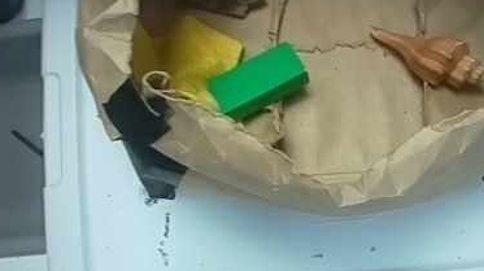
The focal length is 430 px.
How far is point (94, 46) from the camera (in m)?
0.184
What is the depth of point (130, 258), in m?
0.296
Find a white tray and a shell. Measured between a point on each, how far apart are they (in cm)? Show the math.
White tray: pixel (358, 259), depth ≈ 29.1 cm
Shell: pixel (435, 57), depth ≈ 27.1 cm
Gap across the image ≈ 14.0 cm
Depth gap = 29.1 - 27.1 = 2.0 cm
Distance = sqrt(gap across the image^2 + depth gap^2) = sqrt(14.0^2 + 2.0^2) = 14.1 cm
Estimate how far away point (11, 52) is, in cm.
32.4
